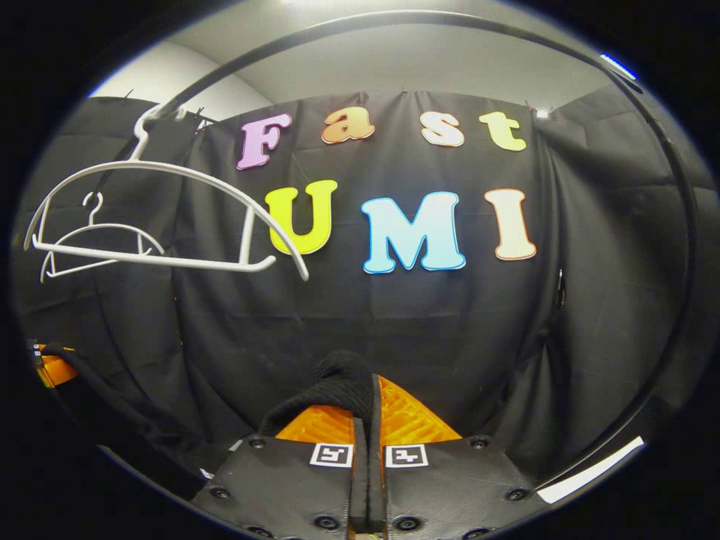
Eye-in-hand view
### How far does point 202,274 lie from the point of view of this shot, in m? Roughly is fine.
0.86 m

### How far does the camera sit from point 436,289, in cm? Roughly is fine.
74 cm

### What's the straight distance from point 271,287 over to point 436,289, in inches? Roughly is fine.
23 in

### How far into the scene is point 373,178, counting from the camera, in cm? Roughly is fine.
83 cm

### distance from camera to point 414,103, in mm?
830 mm

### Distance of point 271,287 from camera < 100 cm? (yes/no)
Yes

